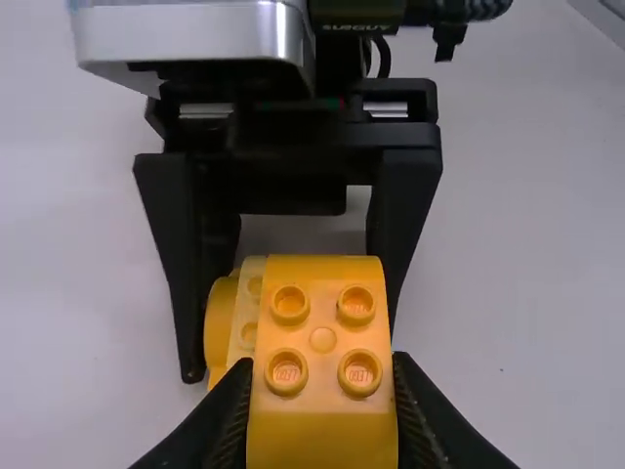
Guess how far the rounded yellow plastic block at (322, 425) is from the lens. 8.2cm
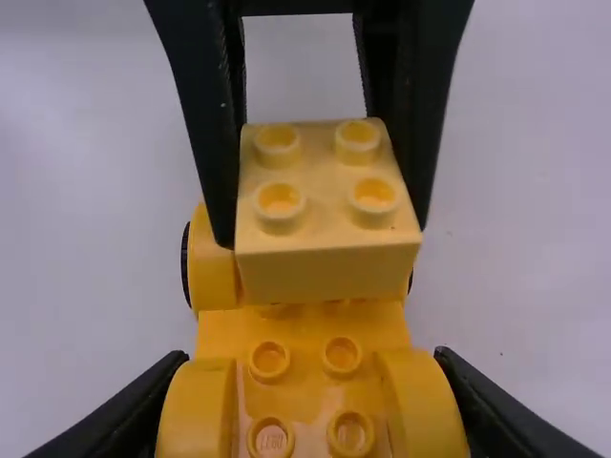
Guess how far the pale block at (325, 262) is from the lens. 7.2cm
